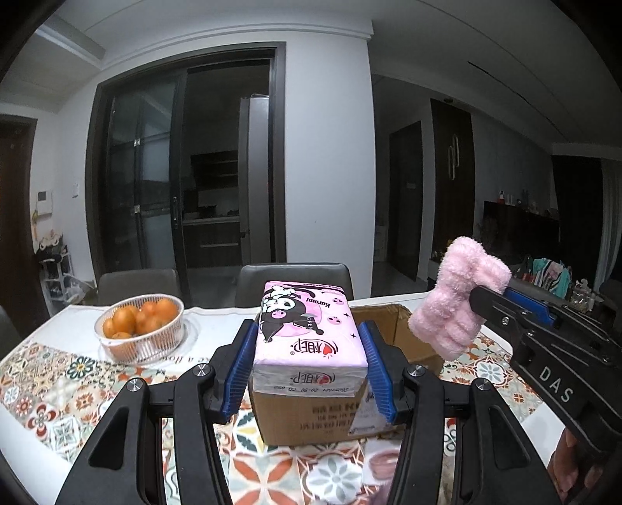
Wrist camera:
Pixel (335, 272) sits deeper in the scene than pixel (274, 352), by 26.2 inches.
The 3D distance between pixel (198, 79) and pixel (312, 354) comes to 91.7 inches.
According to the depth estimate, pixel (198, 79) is 56.8 inches from the camera.
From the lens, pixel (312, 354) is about 3.9 inches away.
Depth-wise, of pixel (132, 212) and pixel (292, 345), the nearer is pixel (292, 345).
